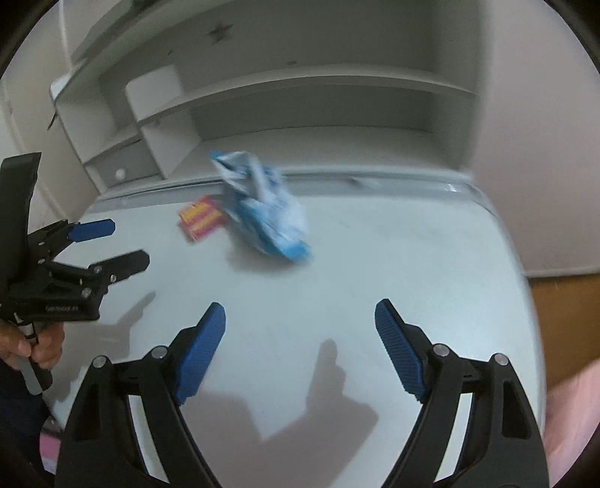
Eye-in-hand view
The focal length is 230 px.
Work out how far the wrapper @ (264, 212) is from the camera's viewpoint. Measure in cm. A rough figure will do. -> Roughly 19 cm from the viewpoint.
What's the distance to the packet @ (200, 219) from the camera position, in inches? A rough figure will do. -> About 9 in from the camera.
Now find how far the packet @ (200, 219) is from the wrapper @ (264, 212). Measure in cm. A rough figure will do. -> Close to 10 cm.
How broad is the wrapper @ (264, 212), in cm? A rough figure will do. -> About 6 cm, judging by the image.
